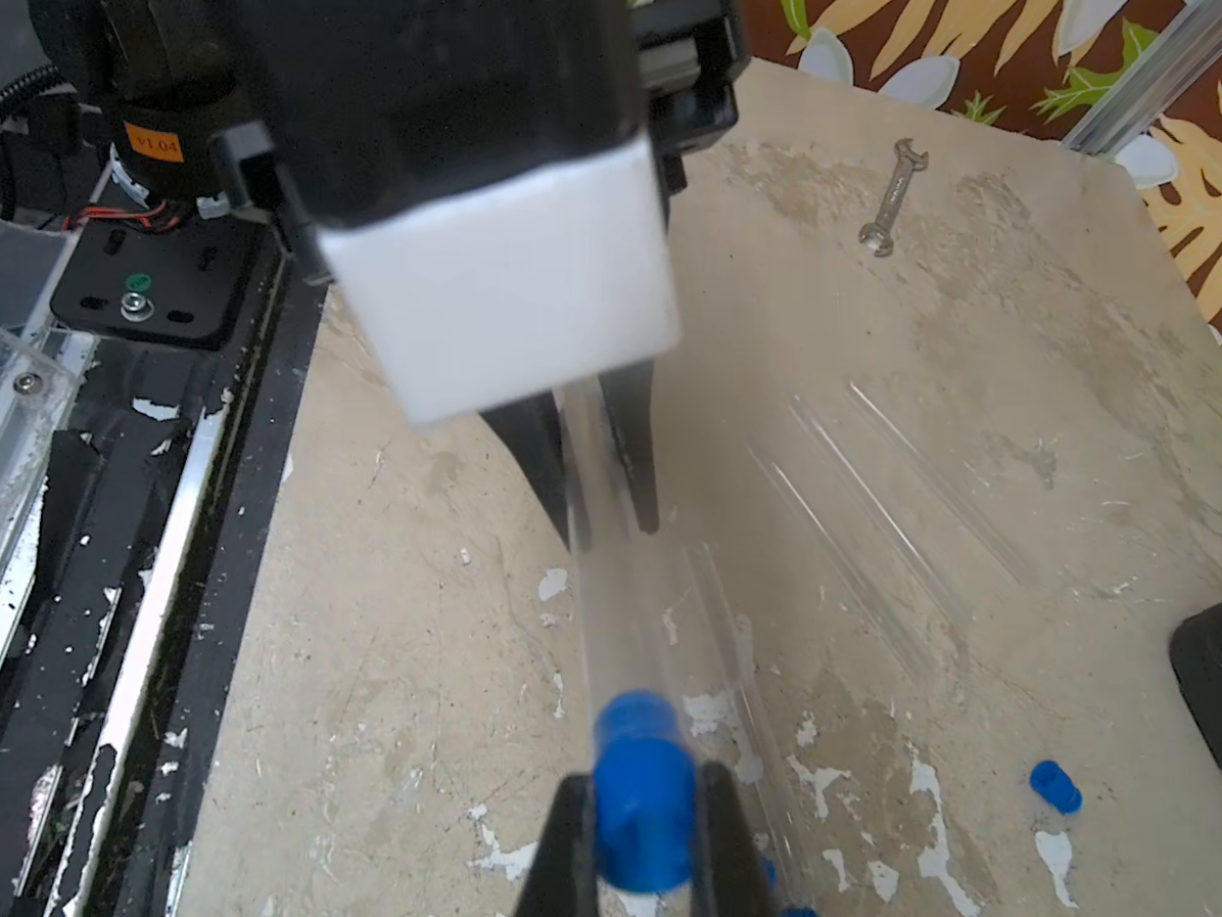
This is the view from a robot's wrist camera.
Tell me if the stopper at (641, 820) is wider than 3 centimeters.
no
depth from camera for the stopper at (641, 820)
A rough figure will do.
8 centimeters
